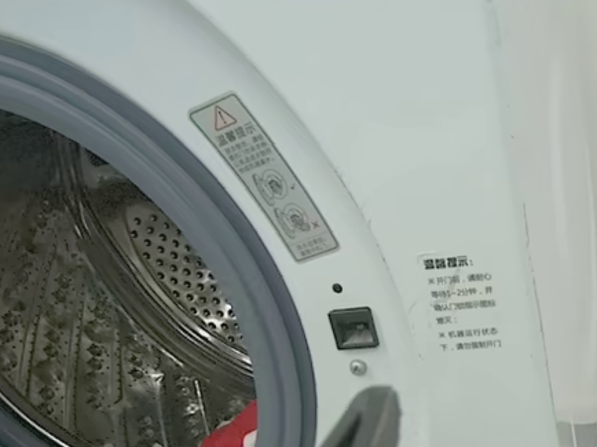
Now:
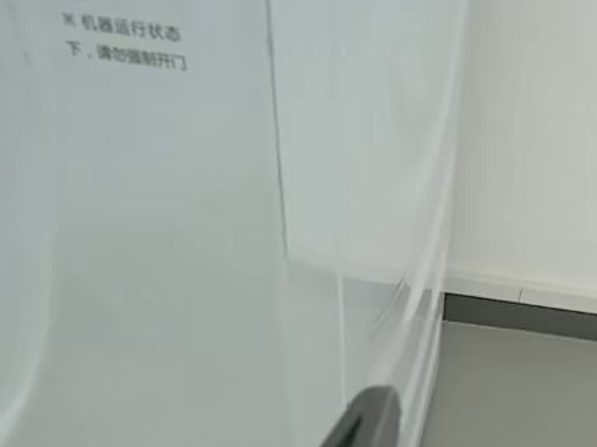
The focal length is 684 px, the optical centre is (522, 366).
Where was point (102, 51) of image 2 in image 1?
[458, 346]
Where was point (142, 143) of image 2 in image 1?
[478, 386]
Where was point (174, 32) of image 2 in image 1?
[494, 330]
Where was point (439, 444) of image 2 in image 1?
out of view
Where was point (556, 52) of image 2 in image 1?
out of view
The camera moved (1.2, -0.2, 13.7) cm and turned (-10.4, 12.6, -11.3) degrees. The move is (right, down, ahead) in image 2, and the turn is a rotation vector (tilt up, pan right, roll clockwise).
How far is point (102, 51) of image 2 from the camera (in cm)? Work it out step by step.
Same point in image 1: (458, 346)
Lens distortion: too large to triangulate
Depth ≈ 16.7 cm
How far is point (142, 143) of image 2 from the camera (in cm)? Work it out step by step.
Same point in image 1: (478, 386)
Lens distortion: small
With the camera's turn undone = (478, 386) rotated by (10.4, -12.6, 11.3) degrees = (331, 235)
Shift in x = 331 - 142 = 189 px
Pixels from centre = 331 - 522 = -191 px
Depth = (focal length × move right - pixels from centre × move ahead) / shift = (684 × 1.2 - (-191) × 13.7) / 189 = (820.8 - (-2616.7)) / 189 = 3437.5 / 189 = 18.2 cm
